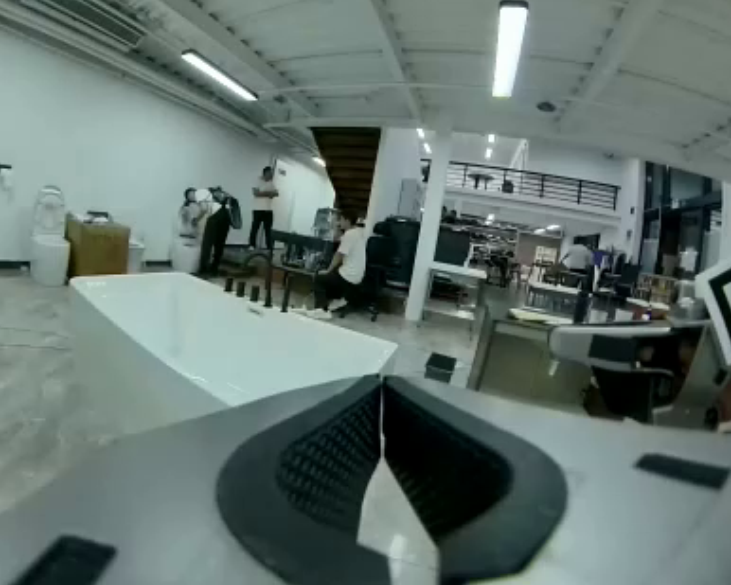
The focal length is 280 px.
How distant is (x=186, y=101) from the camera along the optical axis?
10.828ft

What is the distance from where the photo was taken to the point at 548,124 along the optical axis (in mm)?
2953

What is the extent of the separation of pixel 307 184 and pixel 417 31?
15.898 feet

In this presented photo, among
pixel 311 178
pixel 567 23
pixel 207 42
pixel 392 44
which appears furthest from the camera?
pixel 311 178

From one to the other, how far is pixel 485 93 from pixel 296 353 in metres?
3.411

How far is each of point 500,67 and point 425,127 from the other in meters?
1.852

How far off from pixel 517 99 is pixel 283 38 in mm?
2808

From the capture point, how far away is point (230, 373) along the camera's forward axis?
1517mm

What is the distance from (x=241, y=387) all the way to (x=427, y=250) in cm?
281.4

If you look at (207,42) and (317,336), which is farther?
(207,42)

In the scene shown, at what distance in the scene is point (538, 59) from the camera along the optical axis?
6.042 ft

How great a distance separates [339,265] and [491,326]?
7.794 ft

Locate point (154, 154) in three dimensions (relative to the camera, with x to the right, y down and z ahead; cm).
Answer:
(-310.3, -186.3, 329.4)

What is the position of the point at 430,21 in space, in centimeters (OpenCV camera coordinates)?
(54.6, -225.6, 170.6)

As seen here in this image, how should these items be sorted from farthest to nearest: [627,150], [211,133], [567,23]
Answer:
[211,133] → [627,150] → [567,23]

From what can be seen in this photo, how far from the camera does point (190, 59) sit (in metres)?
2.112

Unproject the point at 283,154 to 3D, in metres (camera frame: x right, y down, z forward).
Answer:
(-1.797, -2.895, 5.498)

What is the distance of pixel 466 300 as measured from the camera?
4.133 meters

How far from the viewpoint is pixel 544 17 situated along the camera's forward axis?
1321 mm

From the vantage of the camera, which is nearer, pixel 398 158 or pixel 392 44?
pixel 392 44

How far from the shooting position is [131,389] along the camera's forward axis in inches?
36.21

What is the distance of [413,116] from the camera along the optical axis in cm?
335.1

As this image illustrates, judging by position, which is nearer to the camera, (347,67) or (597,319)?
(597,319)
